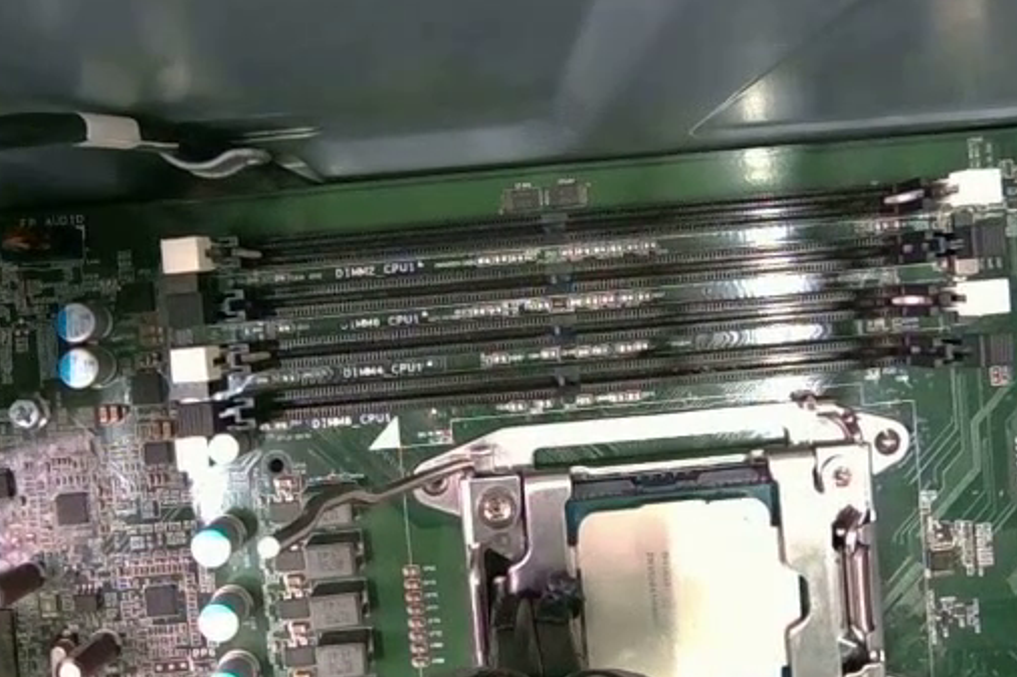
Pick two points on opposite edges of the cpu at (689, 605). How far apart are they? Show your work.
Physical size ≈ 4.3 cm
Edges: (586, 616), (798, 594)
Apparent size = √((798 - 586)² + (616 - 594)²) = 213 px
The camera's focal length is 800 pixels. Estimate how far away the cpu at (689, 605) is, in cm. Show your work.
Distance from the camera = focal length × physical size / apparent size = 800 × 4.3 / 213 = 16.2 cm
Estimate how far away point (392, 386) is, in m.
0.165
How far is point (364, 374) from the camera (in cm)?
16.5
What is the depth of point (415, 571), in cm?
16.6
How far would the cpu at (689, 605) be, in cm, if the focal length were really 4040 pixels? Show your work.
Distance from the camera = focal length × physical size / apparent size = 4040 × 4.3 / 213 = 81.6 cm
